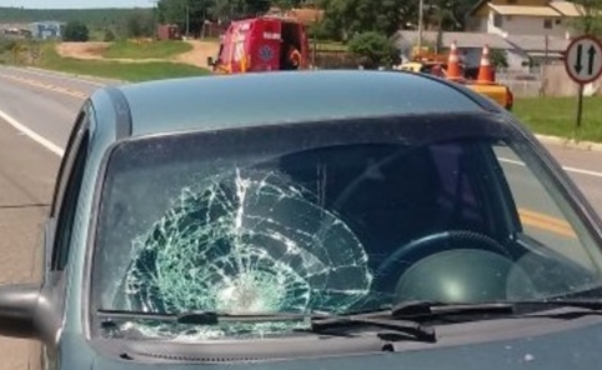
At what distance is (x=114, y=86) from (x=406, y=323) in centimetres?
204

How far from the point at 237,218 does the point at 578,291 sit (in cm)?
101

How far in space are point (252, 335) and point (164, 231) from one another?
55cm

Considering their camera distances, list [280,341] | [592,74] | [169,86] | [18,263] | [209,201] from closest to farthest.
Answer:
1. [280,341]
2. [209,201]
3. [169,86]
4. [18,263]
5. [592,74]

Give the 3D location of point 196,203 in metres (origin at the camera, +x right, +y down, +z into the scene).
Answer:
(-0.31, 0.05, 3.97)

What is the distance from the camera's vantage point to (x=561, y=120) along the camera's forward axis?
95.0 feet

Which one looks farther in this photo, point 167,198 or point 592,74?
point 592,74

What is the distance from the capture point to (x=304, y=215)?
403 centimetres

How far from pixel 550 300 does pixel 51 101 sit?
38.5 meters

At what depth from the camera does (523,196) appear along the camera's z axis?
14.4 feet

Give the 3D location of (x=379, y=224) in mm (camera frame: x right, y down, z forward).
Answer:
(234, 118, 4060)

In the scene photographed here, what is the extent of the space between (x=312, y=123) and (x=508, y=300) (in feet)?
2.83

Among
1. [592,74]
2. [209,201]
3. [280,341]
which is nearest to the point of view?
[280,341]

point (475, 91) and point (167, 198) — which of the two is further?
point (475, 91)

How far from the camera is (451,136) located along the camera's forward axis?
423 cm

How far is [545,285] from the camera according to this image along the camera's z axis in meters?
3.83

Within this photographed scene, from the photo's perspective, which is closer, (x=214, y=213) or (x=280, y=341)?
(x=280, y=341)

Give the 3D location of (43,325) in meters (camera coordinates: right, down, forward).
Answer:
(-0.71, 0.38, 3.70)

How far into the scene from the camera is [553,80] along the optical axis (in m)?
65.9

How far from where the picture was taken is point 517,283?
3.84m

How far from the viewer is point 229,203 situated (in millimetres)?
4010

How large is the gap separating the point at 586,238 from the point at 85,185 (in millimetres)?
1480

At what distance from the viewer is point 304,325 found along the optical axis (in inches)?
137
